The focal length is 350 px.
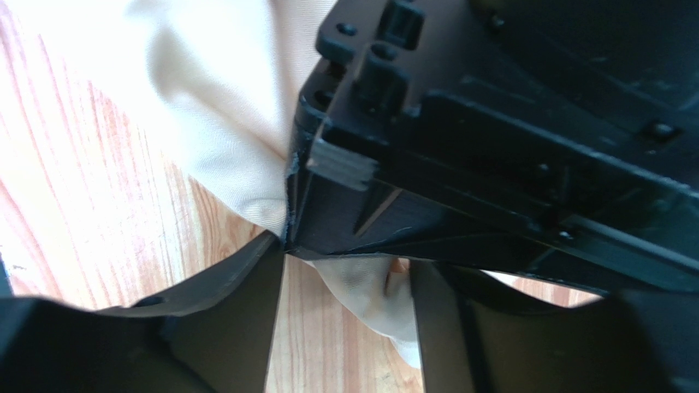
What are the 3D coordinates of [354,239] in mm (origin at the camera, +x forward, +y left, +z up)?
(110, -3, -14)

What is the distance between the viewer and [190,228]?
0.14 meters

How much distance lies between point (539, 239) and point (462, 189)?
0.069 ft

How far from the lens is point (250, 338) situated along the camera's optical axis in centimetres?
8.9

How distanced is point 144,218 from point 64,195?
0.03m

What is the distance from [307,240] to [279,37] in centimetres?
8.0

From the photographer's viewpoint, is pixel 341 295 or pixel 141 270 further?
pixel 341 295

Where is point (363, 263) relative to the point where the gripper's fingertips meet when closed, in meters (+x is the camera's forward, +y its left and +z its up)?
(0.009, -0.009, -0.014)

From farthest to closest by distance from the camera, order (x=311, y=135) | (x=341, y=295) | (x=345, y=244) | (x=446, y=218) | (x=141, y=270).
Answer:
(x=341, y=295)
(x=141, y=270)
(x=345, y=244)
(x=446, y=218)
(x=311, y=135)

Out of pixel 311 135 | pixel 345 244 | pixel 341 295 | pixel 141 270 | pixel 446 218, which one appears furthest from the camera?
pixel 341 295

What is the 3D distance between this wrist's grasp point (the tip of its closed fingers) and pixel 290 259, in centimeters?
2.8

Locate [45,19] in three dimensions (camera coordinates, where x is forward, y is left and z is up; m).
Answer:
(0.113, 0.097, 0.057)

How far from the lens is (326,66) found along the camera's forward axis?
6.5 cm

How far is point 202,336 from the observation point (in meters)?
0.06

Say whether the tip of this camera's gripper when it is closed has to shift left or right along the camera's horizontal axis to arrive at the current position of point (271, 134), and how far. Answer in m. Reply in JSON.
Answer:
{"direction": "left", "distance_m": 0.029}

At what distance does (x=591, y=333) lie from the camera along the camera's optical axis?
36 millimetres

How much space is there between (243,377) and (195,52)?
11.0 cm

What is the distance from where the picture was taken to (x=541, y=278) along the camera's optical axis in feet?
0.28

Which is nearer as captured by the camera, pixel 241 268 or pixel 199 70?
pixel 241 268

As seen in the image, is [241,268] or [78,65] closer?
[241,268]

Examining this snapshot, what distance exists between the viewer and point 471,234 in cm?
9.0

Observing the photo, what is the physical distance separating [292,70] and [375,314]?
0.373ft

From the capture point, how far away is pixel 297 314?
0.17 meters

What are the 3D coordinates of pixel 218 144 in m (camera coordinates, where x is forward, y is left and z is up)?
(0.136, 0.049, 0.019)

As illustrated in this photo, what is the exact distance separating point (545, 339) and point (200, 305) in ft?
0.20

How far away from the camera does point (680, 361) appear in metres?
0.03

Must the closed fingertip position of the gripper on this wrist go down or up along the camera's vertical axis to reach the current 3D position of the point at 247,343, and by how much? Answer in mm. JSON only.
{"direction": "down", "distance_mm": 19}
